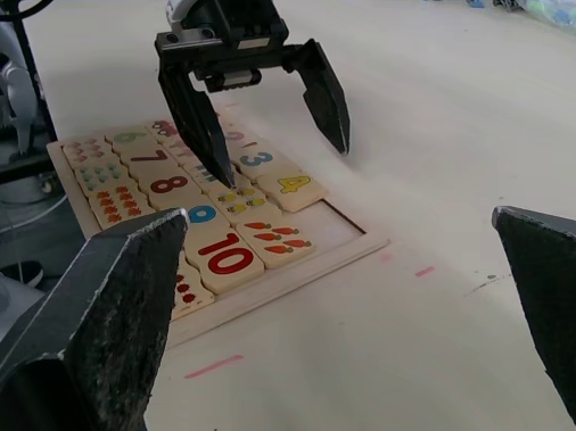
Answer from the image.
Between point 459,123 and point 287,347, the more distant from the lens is point 459,123.
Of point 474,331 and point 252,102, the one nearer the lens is point 474,331.
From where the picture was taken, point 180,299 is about one hundred ninety-four millimetres away.
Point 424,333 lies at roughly one hundred eighty-nine millimetres from the camera.
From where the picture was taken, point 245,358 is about one hundred seventy-nine millimetres away.
